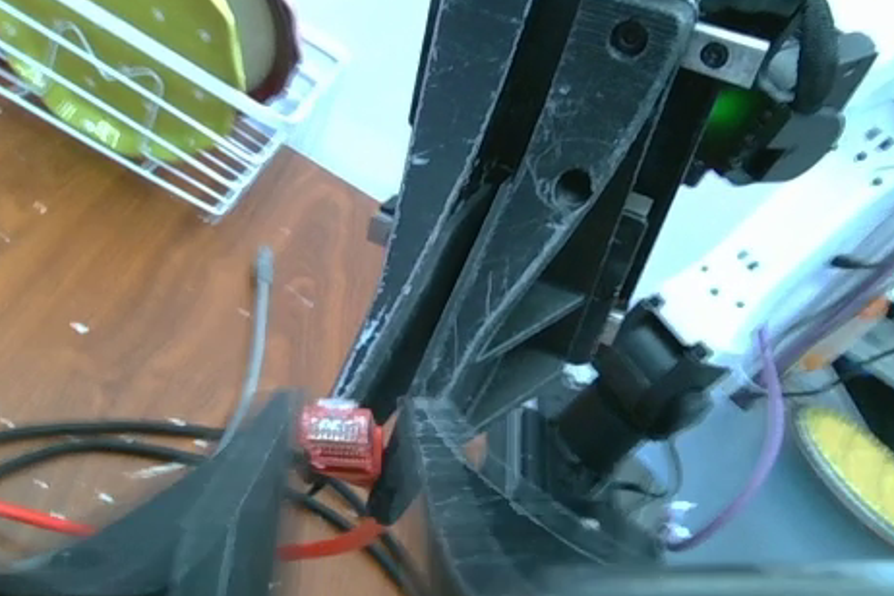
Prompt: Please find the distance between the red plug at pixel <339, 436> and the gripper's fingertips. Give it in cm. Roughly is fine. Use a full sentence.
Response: Distance from the claw tips to the red plug at pixel <339, 436> is estimated at 1 centimeter.

